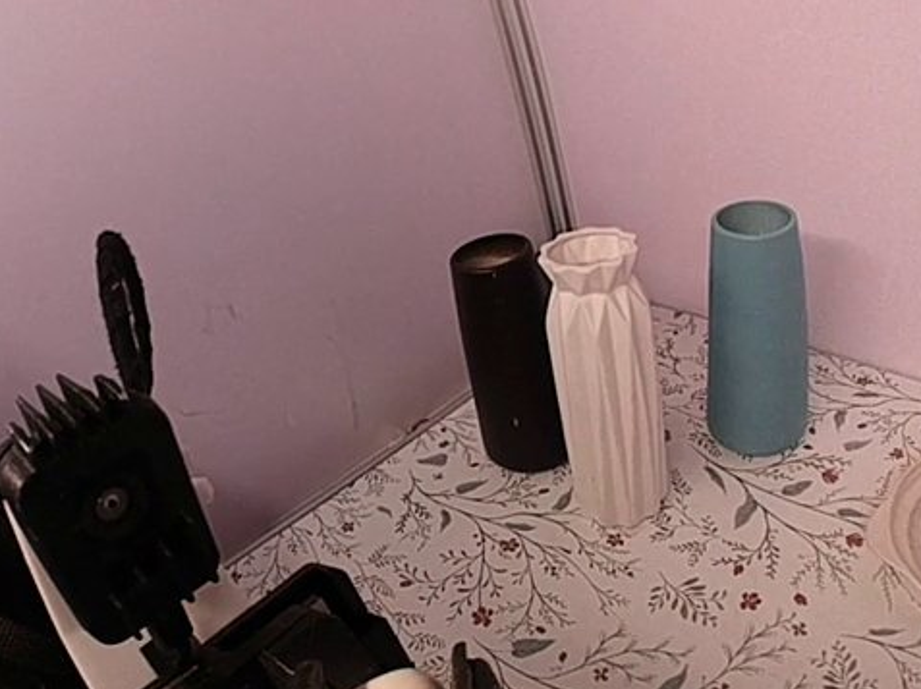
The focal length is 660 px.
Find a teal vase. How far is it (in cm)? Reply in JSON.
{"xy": [759, 317], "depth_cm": 45.3}
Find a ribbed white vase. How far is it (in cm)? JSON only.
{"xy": [601, 334], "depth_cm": 42.5}
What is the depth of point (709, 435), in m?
0.569
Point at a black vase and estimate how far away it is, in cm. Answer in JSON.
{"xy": [502, 288], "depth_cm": 51.9}
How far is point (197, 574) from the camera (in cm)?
13.2
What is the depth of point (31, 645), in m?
0.179
